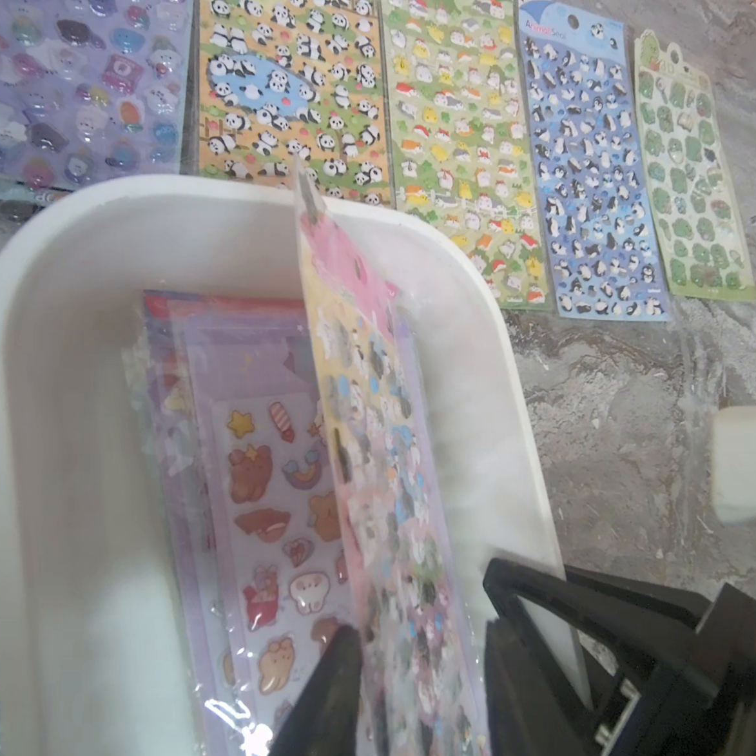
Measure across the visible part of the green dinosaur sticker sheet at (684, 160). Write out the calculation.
Physical span ≈ 20.8 cm
Edges: (657, 36), (715, 299)
Span in the image = √((715 − 657)² + (299 − 36)²) = 269 px
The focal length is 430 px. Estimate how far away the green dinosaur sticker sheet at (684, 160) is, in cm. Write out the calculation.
Distance from the camera = focal length × physical span / span in the image = 430 × 20.8 / 269 = 33.2 cm
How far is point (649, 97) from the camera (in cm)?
32.7
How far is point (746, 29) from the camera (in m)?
0.395
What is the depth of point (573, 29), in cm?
30.7
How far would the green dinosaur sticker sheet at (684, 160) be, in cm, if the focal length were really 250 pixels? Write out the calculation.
Distance from the camera = focal length × physical span / span in the image = 250 × 20.8 / 269 = 19.3 cm
